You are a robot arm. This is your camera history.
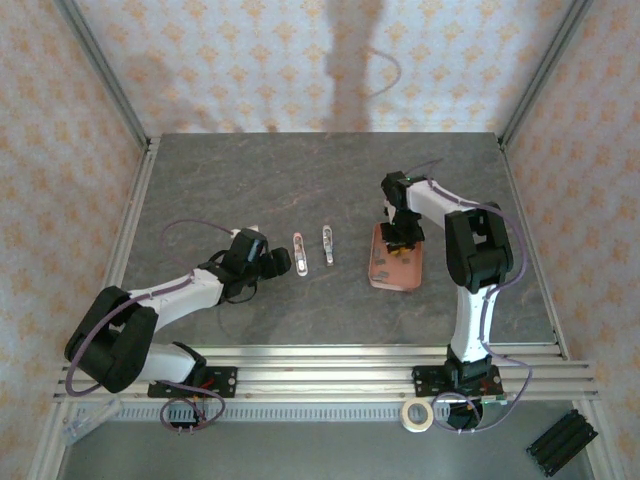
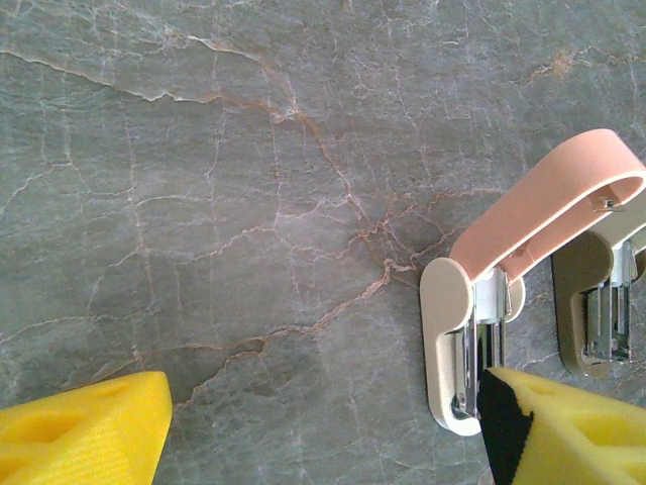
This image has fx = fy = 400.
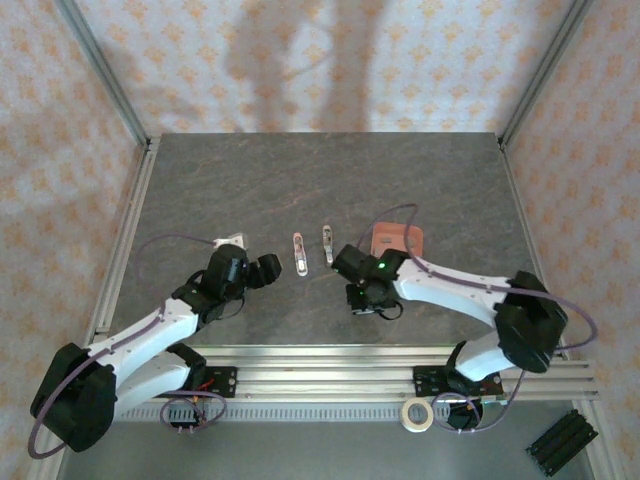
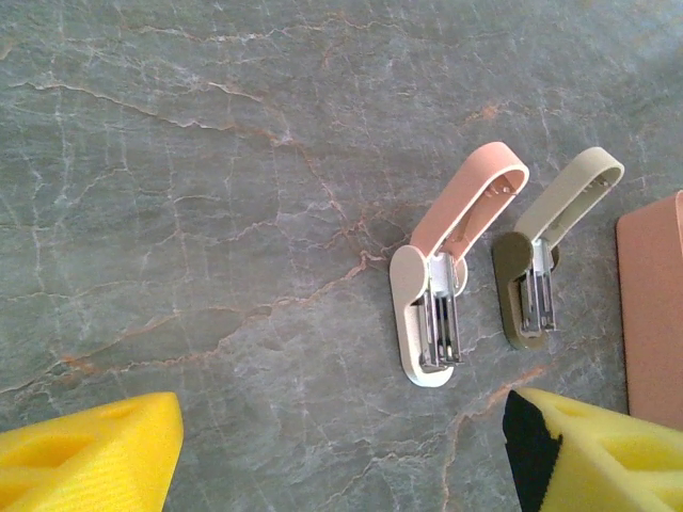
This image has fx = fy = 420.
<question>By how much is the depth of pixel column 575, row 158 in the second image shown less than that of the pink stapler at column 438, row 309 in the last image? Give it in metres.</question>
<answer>0.094 m</answer>
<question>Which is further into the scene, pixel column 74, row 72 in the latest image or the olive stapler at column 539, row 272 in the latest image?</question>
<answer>the olive stapler at column 539, row 272 in the latest image</answer>
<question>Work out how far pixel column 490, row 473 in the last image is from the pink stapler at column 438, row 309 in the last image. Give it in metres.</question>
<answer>about 0.091 m</answer>
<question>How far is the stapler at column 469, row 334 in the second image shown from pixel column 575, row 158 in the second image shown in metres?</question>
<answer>about 0.067 m</answer>
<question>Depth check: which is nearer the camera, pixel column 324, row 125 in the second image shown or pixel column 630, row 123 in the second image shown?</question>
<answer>pixel column 324, row 125 in the second image shown</answer>
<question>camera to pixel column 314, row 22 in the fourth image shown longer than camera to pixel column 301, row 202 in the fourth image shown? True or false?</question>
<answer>true</answer>
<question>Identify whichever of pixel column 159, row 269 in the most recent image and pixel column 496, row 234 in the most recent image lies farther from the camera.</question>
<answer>pixel column 496, row 234 in the most recent image</answer>
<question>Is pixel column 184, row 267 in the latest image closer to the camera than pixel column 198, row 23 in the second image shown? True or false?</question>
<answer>false</answer>
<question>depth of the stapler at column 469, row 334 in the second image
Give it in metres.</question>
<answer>about 0.138 m</answer>
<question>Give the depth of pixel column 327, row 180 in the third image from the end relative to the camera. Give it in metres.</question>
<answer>about 0.142 m</answer>
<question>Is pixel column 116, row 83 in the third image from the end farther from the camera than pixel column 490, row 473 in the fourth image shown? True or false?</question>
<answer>false</answer>
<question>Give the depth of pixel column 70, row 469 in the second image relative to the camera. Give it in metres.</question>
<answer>about 0.061 m</answer>
